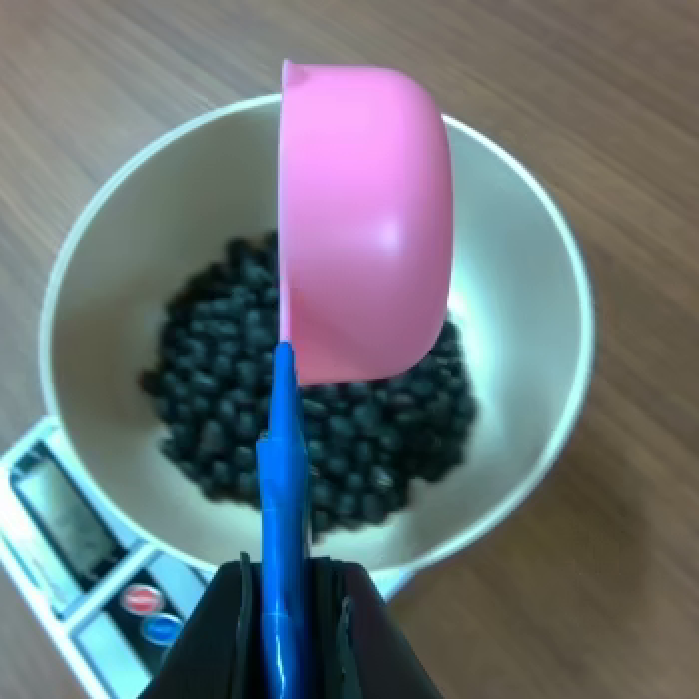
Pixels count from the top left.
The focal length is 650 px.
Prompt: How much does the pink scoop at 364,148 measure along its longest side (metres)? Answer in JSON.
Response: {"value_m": 0.066}

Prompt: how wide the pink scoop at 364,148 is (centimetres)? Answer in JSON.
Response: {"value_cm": 3.4}

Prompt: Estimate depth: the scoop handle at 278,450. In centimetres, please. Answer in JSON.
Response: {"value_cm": 9.0}

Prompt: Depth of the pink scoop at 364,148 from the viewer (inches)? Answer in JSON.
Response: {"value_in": 4.9}

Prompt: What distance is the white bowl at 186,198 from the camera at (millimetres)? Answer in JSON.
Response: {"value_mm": 247}

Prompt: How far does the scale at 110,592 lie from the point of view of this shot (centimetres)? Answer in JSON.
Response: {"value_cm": 25.5}

